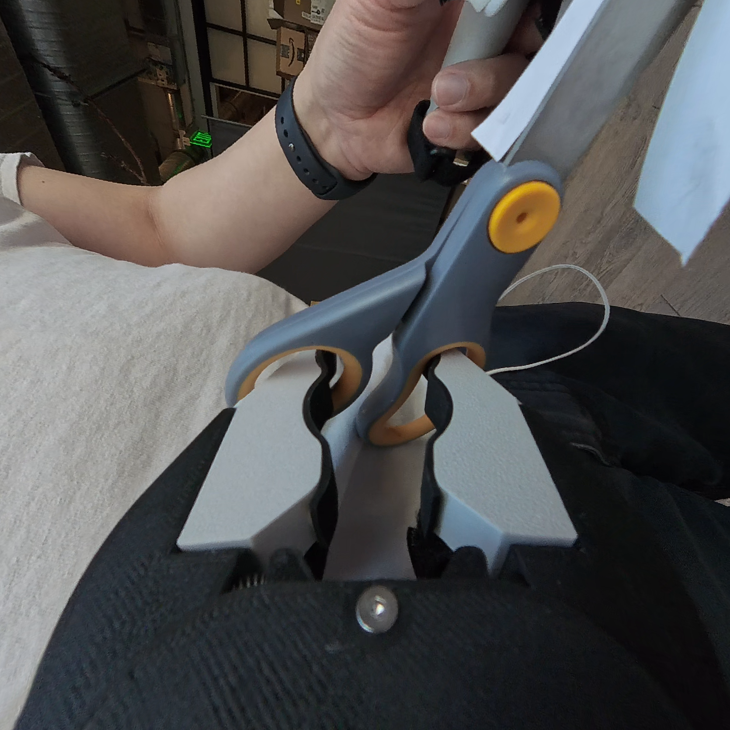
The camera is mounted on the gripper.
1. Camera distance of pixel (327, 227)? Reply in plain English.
From the lens, pixel (327, 227) is about 2873mm away.
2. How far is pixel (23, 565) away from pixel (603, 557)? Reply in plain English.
The Euclidean distance from pixel (23, 565) to pixel (603, 557) measures 185mm.
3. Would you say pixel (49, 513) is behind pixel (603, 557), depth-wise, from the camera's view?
yes
